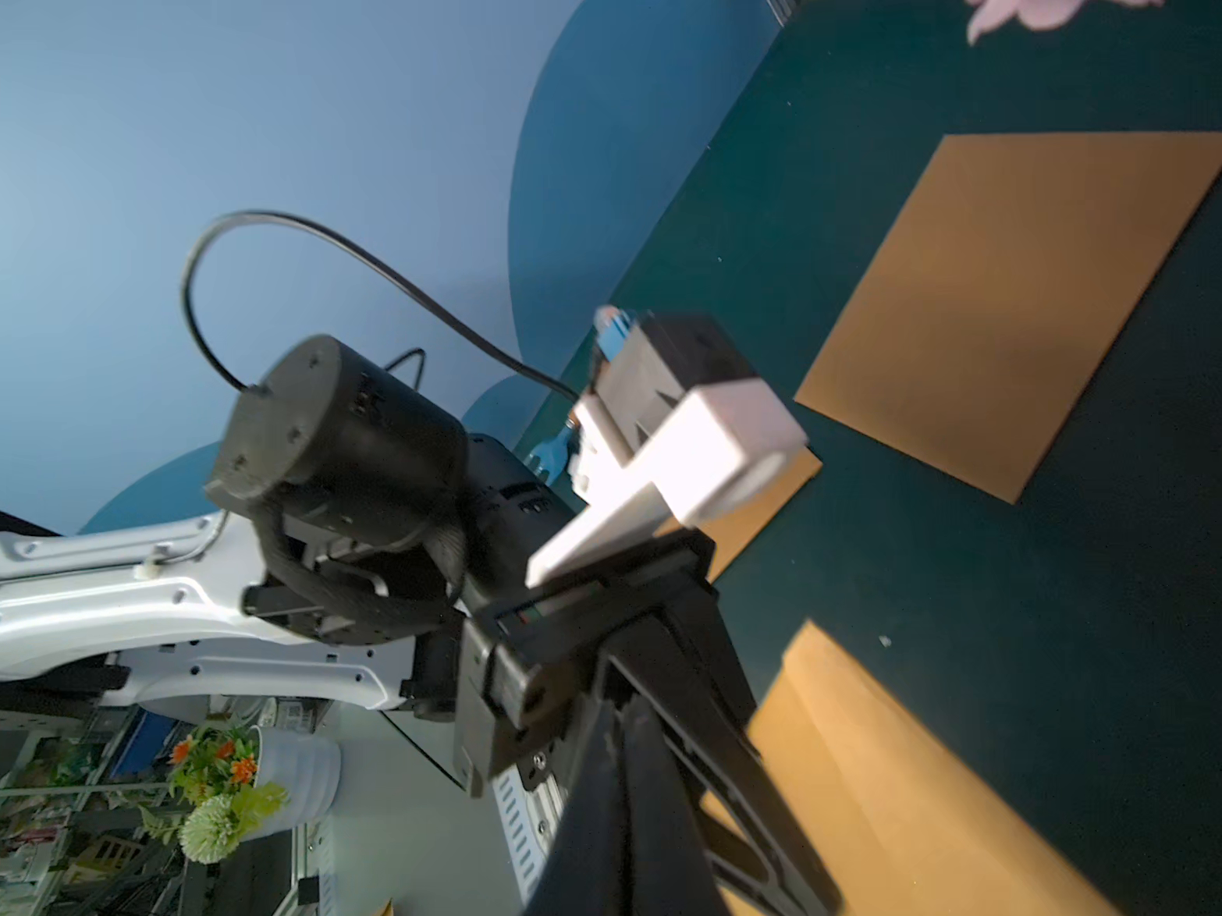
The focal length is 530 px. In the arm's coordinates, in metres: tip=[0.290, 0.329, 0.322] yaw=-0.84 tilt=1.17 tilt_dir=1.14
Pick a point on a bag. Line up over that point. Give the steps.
Bag: pixel (916, 793)
Going straight down, the gripper lands at: (775, 750)
Error right in the picture ≈ 0.033 m
Error up in the picture ≈ -0.008 m
Picture right, in the arm's axes = (cos(yaw), sin(yaw)) = (cos(-0.84), sin(-0.84)) = (0.667, -0.745)
Picture up, in the arm's axes = (-sin(yaw), cos(yaw)) = (0.745, 0.667)
Move = error right * picture right + error up * picture up = 0.033 * (0.667, -0.745) + (-0.008) * (0.745, 0.667) = (0.016, -0.030) m
Target = tip + move = (0.290, 0.329) + (0.016, -0.030) = (0.306, 0.299) m
Length of the move = sqrt(0.016^2 + (-0.030)^2) = 0.034 m
Already lined up (within 0.02 m)? 0.034 >= 0.02, so no
